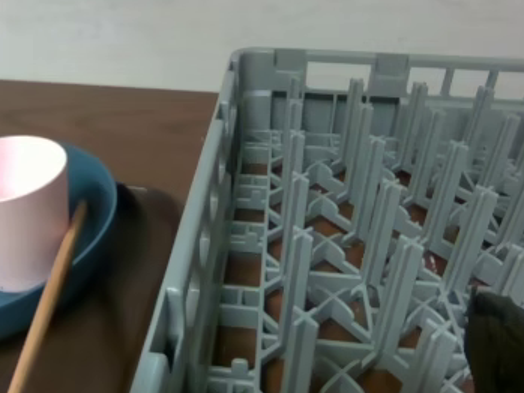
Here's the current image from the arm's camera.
Is the cup near (3, 179) left or right of the gripper, and by how much, in cm? Just the number. Count right as positive.
-14.4
How far forward of the tool tip is the cup near (3, 179), along the tool axis, in cm? Just the number.
22.0
